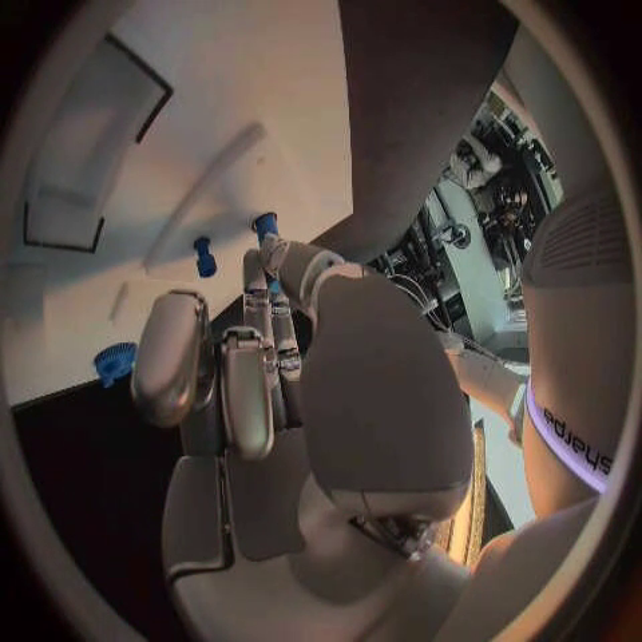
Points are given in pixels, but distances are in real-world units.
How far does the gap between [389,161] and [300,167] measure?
0.111 metres

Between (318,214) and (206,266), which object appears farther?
(318,214)

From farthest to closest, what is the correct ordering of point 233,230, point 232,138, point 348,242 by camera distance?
point 348,242
point 233,230
point 232,138

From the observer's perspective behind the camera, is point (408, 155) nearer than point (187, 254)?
No

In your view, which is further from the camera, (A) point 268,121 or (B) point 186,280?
(B) point 186,280

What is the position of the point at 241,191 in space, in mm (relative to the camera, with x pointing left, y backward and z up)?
(46, -96, 63)

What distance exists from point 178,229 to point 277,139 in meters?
0.072

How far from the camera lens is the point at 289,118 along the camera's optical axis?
72mm

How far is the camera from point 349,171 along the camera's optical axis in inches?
5.53

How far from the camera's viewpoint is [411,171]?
0.615 ft

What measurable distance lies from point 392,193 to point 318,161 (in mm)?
164

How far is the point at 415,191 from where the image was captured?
0.824ft

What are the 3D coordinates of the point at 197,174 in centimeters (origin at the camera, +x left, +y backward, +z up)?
(6.1, -6.9, 5.9)

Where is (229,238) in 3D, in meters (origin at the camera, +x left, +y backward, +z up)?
(0.068, -0.126, 0.050)

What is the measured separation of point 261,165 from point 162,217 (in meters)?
0.062

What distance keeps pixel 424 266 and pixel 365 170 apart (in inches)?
19.35

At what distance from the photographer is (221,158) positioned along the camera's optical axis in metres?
0.071

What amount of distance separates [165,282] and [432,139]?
290mm

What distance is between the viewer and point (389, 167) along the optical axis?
16.4 cm

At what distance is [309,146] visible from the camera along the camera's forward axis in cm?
9.6

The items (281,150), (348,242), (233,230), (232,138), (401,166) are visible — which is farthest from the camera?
(348,242)

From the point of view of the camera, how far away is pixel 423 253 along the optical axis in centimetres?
52.0

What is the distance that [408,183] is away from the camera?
0.705 ft
